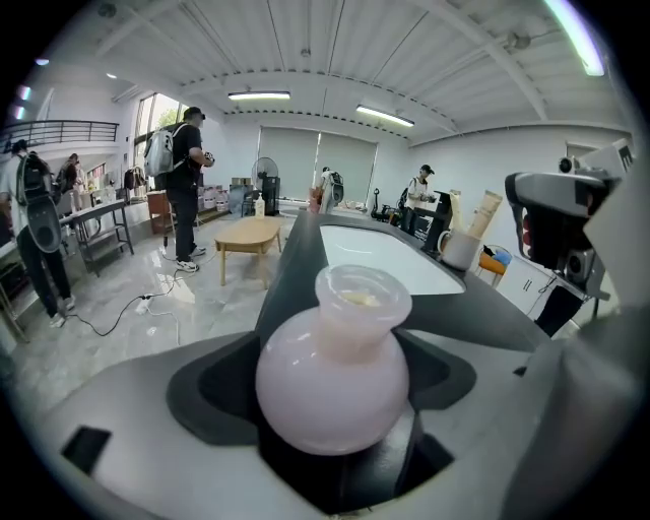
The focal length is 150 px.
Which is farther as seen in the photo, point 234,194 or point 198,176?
point 234,194

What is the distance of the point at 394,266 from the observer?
328mm

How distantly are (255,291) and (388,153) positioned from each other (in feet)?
16.420

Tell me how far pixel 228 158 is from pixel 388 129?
4669mm

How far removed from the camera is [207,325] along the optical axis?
2.795 ft

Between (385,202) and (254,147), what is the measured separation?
4221 mm

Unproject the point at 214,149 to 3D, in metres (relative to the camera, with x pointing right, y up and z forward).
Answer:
(-3.264, 3.130, 3.259)

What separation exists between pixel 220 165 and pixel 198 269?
395.6 centimetres

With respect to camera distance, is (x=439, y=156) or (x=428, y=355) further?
(x=439, y=156)

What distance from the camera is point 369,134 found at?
12.072 ft

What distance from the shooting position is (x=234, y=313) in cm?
101.4

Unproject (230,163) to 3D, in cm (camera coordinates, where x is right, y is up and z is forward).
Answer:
(-283.5, 275.9, 356.2)

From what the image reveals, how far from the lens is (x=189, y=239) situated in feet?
4.451

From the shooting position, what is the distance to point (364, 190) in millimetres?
4445

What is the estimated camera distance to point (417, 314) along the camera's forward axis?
0.170 metres

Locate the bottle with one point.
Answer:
(332, 371)

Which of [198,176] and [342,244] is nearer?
[342,244]

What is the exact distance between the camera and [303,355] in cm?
7.8
